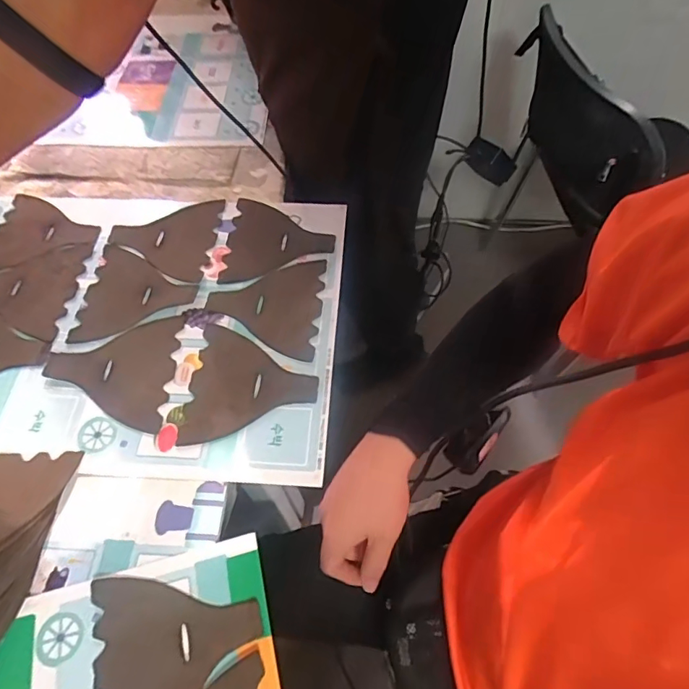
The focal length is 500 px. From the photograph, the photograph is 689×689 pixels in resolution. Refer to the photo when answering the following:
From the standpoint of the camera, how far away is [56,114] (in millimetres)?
374

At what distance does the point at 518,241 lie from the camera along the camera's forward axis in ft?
5.50

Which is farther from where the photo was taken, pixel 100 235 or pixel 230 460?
pixel 100 235

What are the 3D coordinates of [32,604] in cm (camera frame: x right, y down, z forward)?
(-28.7, 24.0, 46.2)

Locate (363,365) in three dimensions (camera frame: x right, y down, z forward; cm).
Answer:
(5.3, 5.9, 138.7)

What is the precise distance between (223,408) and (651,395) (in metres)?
0.42

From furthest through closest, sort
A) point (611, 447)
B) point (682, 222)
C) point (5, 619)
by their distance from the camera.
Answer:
point (5, 619)
point (611, 447)
point (682, 222)

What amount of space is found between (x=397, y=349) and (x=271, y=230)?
2.469ft

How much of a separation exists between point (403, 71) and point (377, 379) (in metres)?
0.92

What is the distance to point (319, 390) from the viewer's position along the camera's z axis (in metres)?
0.56

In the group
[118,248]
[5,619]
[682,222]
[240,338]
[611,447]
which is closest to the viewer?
[682,222]

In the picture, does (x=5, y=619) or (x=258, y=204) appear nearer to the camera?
(x=5, y=619)

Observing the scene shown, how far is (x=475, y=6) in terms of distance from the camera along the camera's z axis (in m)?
0.57

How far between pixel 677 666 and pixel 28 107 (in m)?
0.53

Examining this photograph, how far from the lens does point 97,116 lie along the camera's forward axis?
2.829 feet

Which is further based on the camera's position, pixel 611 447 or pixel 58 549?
pixel 58 549

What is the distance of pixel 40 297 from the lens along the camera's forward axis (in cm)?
63.6

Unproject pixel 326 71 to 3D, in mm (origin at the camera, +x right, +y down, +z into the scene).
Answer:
(-21, -323, 589)

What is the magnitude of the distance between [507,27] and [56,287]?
0.96m

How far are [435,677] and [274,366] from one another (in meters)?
0.37

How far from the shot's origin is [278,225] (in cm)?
69.7

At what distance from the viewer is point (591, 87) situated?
2.751 feet

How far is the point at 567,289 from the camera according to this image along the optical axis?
1.699ft
